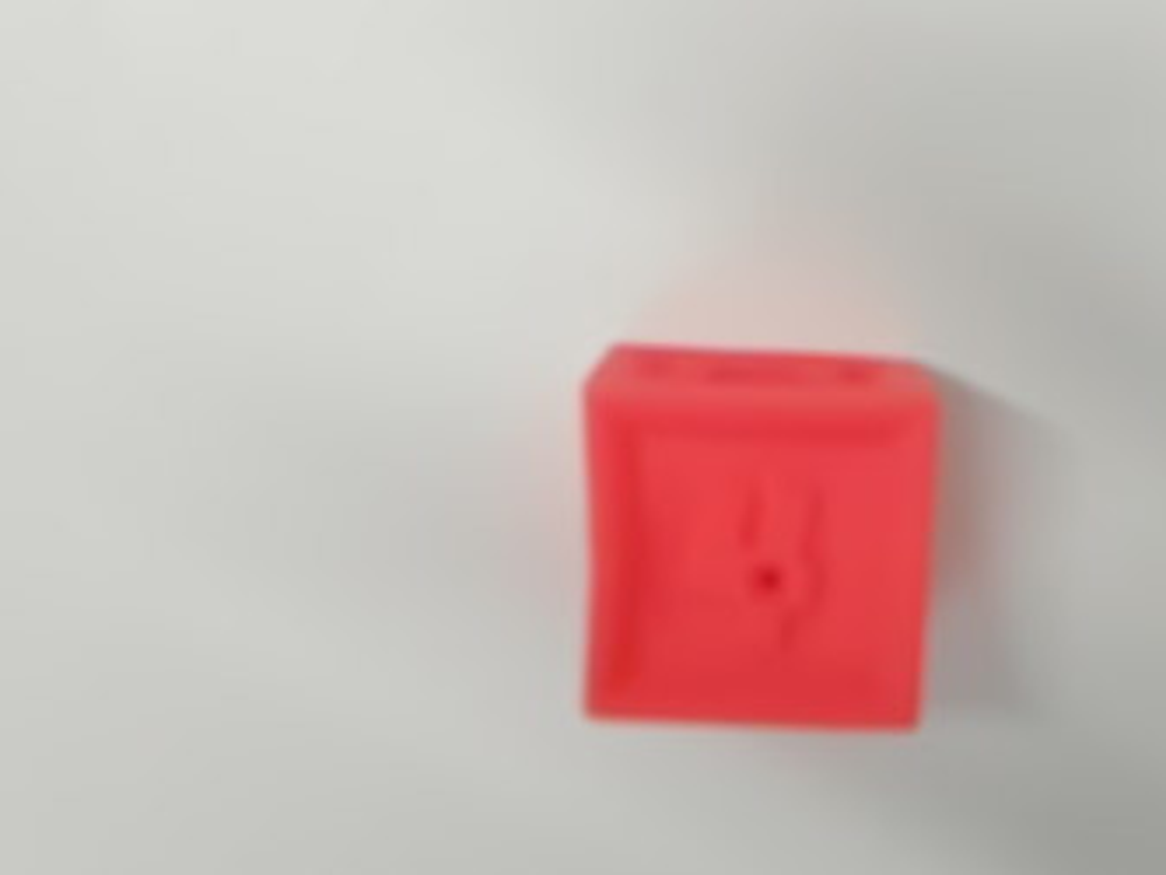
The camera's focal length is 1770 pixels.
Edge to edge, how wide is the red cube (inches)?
The red cube measures 2.0in across.
